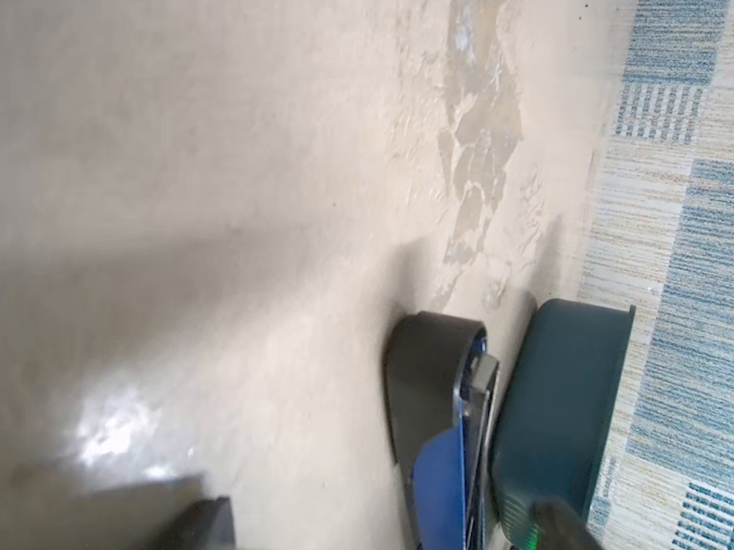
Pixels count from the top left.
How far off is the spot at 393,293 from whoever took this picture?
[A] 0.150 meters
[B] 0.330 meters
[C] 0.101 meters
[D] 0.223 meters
[A]
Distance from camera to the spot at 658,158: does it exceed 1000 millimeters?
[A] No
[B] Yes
[A]
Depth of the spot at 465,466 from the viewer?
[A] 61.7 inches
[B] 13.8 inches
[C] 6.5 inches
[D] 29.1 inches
[C]
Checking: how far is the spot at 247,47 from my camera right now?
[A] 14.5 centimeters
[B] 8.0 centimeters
[B]
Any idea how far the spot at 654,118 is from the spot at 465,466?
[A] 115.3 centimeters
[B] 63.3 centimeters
[B]
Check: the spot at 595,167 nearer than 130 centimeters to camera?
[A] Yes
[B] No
[A]
